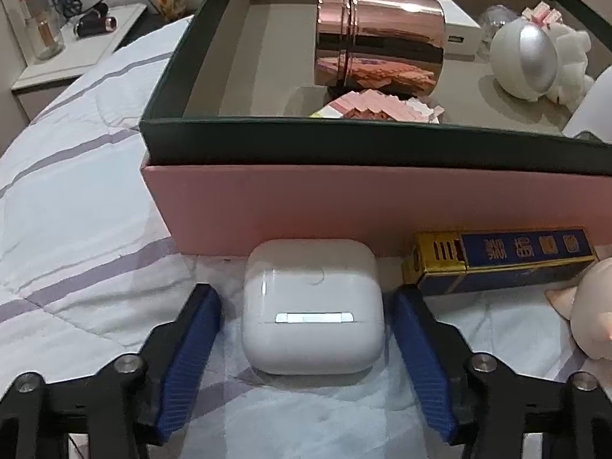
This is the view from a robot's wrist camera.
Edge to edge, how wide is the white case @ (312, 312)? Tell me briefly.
The white case @ (312, 312): about 3.9cm.
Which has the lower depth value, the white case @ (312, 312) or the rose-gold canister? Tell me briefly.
Closer: the white case
